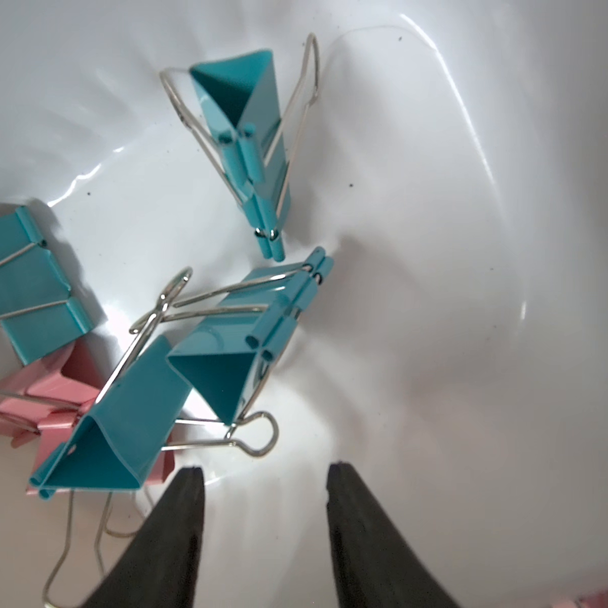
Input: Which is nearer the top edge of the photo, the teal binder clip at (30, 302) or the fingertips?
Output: The teal binder clip at (30, 302) is nearer the top of the photo than the fingertips.
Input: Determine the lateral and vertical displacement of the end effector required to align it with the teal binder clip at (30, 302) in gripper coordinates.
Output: Go 8.8 centimeters to the left and 3.0 centimeters up.
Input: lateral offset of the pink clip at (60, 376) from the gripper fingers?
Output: Approximately 7.6 centimeters to the left.
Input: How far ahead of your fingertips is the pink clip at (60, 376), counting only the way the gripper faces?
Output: 3.8 centimeters forward.
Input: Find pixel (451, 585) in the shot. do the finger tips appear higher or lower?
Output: The finger tips are higher in the shot.
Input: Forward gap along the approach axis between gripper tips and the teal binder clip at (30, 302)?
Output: The teal binder clip at (30, 302): 5.0 centimeters.
